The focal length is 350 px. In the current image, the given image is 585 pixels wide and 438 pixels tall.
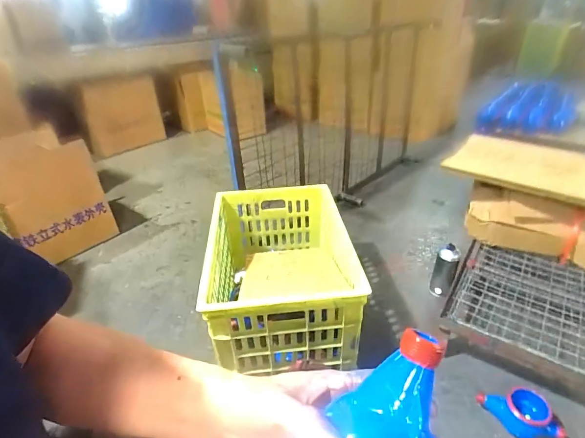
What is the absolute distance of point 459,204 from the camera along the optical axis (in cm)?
146.2

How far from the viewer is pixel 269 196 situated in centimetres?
109.4

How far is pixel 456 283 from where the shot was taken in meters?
0.95

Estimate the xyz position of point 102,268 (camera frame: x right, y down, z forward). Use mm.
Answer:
(-708, 183, 1309)

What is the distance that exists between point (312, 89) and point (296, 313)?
0.70 metres

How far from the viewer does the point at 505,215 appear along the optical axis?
38.41 inches

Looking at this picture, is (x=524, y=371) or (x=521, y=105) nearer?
(x=524, y=371)

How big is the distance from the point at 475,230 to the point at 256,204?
67.7 cm

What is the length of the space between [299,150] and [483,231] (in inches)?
27.29

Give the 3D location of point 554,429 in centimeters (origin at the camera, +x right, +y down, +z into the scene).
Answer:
(52.7, 42.4, 71.0)

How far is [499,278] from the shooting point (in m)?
0.96

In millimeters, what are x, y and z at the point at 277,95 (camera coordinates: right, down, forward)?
(-49, -394, 1124)

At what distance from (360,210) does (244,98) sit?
2.138 ft

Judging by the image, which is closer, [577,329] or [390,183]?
[577,329]

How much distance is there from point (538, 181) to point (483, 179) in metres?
0.17

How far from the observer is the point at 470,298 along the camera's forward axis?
0.91 m

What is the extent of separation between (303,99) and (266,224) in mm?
425

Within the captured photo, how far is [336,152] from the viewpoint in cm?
148.2

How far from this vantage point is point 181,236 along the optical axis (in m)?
1.42

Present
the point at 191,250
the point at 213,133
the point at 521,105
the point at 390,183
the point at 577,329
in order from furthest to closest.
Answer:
the point at 213,133, the point at 521,105, the point at 390,183, the point at 191,250, the point at 577,329

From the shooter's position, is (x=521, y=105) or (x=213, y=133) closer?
(x=521, y=105)

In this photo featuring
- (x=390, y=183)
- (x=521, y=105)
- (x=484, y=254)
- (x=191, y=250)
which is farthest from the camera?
(x=521, y=105)

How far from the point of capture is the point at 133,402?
0.29m
